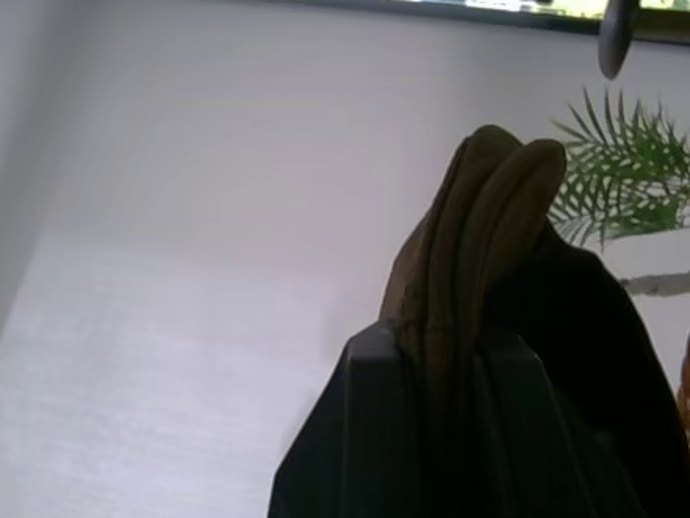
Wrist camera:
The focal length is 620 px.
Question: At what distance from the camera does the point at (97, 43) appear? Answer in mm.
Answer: 1014 mm

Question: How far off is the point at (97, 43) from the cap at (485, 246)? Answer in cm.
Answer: 107.2 cm

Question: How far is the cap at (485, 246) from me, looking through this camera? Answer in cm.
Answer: 8.9 cm

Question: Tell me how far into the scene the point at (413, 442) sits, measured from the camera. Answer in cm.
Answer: 6.4 cm

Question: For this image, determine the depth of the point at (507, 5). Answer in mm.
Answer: 914 mm

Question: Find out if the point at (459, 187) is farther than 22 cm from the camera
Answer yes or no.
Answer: no

